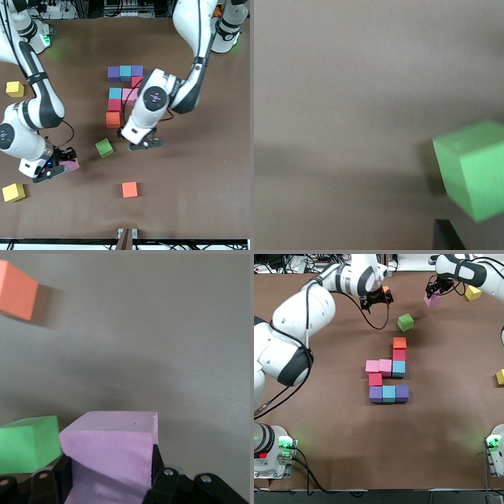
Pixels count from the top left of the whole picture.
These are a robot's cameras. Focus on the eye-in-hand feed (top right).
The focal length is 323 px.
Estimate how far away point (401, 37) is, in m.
0.29
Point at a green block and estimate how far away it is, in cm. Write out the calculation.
Pixel: (488, 168)
Edge pixels: (473, 125), (502, 211)
Size in the image = √((502 − 473)² + (211 − 125)²) = 91 px
True size ≈ 8.1 cm
Depth = focal length × true size / size in the image = 323 × 8.1 / 91 = 28.8 cm
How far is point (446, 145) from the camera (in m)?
0.29
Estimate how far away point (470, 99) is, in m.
0.31
